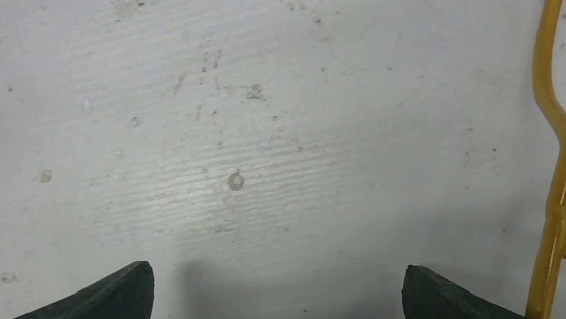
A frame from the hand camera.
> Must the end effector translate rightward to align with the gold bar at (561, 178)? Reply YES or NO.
YES
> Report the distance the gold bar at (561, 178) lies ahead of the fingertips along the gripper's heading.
2.6 centimeters
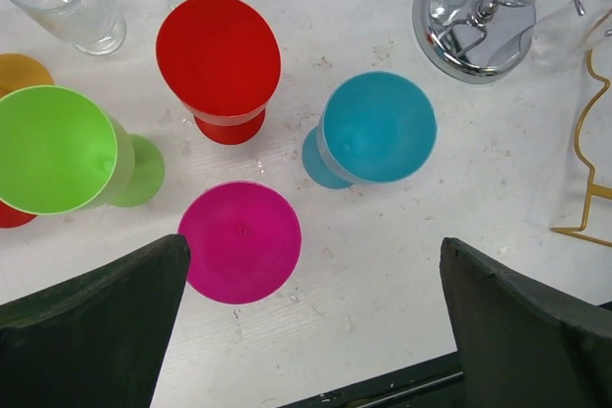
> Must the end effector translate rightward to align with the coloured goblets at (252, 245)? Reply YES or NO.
NO
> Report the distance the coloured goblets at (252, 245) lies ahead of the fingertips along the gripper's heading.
7.5 centimeters
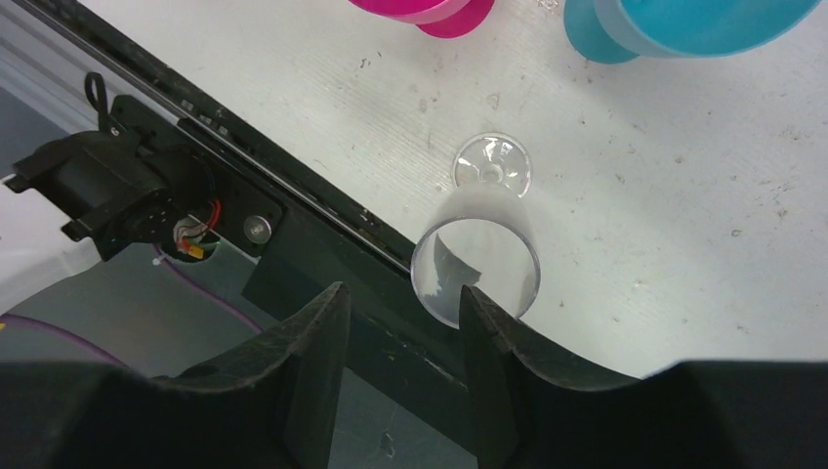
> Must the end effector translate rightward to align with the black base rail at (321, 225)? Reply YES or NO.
NO
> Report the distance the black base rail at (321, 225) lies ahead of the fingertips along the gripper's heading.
19.5 centimeters
